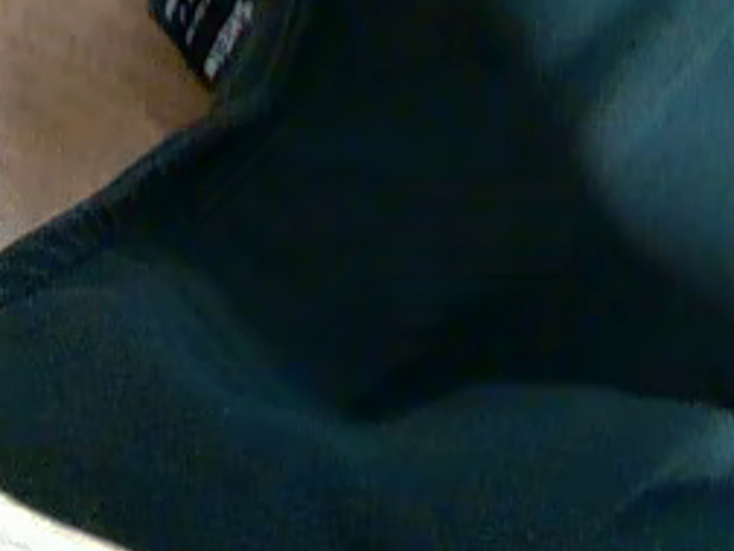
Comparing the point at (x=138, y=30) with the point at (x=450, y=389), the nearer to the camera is the point at (x=138, y=30).
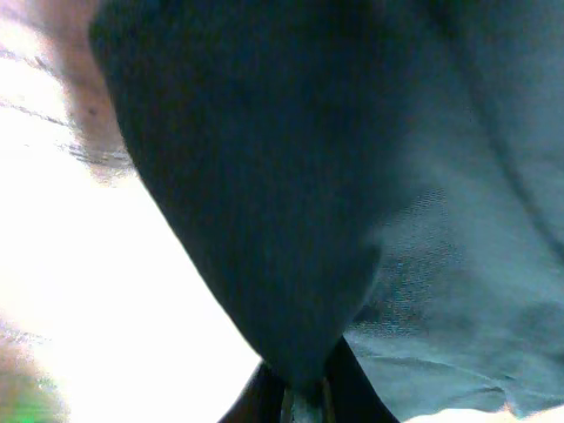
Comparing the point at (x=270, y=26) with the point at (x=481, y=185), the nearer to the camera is the point at (x=270, y=26).
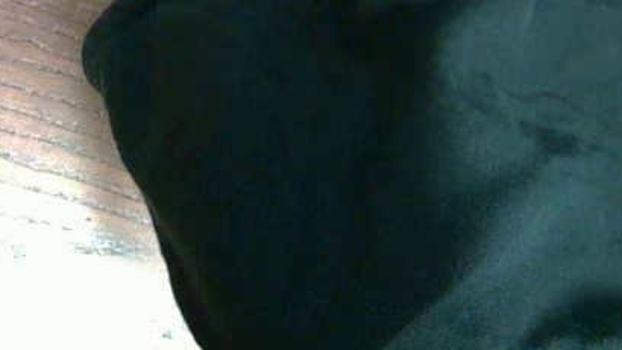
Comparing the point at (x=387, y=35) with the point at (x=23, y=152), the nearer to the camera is the point at (x=23, y=152).
